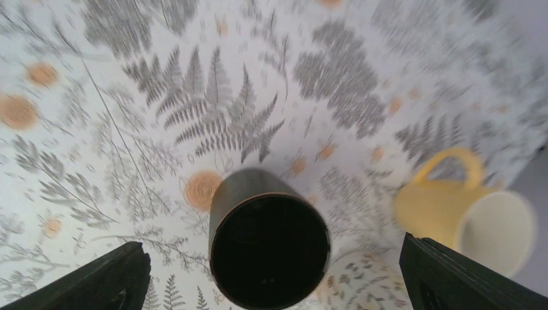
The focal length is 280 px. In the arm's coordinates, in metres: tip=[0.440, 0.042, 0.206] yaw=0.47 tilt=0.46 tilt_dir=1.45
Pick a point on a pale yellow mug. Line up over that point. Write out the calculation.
Pale yellow mug: at (478, 219)
Where the gripper would land: (247, 202)
Offset right in the picture ≈ 0.212 m
Offset up in the picture ≈ -0.036 m
Picture right, in the arm's axes = (cos(yaw), sin(yaw)) = (cos(0.47), sin(0.47)) = (0.892, 0.453)
Picture up, in the arm's axes = (-sin(yaw), cos(yaw)) = (-0.453, 0.892)
Move = offset right × picture right + offset up × picture up = 0.212 × (0.892, 0.453) + (-0.036) × (-0.453, 0.892) = (0.205, 0.064) m
Goal = tip + move = (0.440, 0.042) + (0.205, 0.064) = (0.645, 0.106) m
Length of the move = √(0.205² + 0.064²) = 0.215 m
Lined up to begin with (within 0.02 m)? 0.215 ≥ 0.02, so no
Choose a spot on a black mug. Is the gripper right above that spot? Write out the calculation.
Black mug: at (269, 232)
Where the gripper would land: (247, 202)
Offset right in the picture ≈ 0.034 m
Offset up in the picture ≈ -0.057 m
Picture right, in the arm's axes = (cos(yaw), sin(yaw)) = (cos(0.47), sin(0.47)) = (0.892, 0.453)
Picture up, in the arm's axes = (-sin(yaw), cos(yaw)) = (-0.453, 0.892)
Move = offset right × picture right + offset up × picture up = 0.034 × (0.892, 0.453) + (-0.057) × (-0.453, 0.892) = (0.056, -0.035) m
Goal = tip + move = (0.440, 0.042) + (0.056, -0.035) = (0.496, 0.007) m
Length of the move = √(0.056² + (-0.035)²) = 0.066 m
Lined up (within 0.02 m)? 0.066 ≥ 0.02, so no
